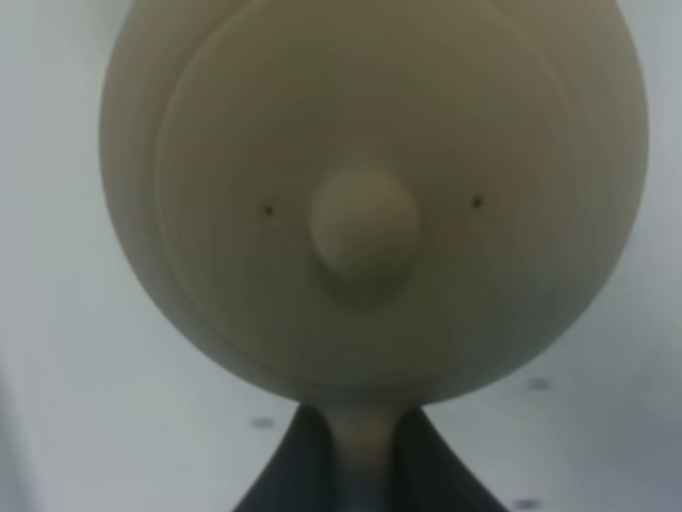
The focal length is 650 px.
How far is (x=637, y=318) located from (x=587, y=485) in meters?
0.082

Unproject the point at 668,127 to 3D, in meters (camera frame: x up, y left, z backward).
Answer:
(0.039, -0.102, -0.202)

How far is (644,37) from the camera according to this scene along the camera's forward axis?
0.192m

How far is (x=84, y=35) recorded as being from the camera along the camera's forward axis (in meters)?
0.267

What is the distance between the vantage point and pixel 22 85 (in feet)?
0.943

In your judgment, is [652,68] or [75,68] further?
[75,68]

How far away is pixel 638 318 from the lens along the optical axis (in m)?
0.229

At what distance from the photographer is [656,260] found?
0.717 ft

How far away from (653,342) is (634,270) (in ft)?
0.095

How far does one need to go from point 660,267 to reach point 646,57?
0.069 m

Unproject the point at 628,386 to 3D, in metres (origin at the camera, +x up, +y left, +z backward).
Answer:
(-0.049, -0.107, -0.242)

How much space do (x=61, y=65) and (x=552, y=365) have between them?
0.770 ft

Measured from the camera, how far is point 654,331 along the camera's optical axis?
0.750 ft

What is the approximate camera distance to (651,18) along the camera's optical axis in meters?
0.192

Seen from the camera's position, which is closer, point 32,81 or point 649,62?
point 649,62

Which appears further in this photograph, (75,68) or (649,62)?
(75,68)

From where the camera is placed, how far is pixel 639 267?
221 millimetres
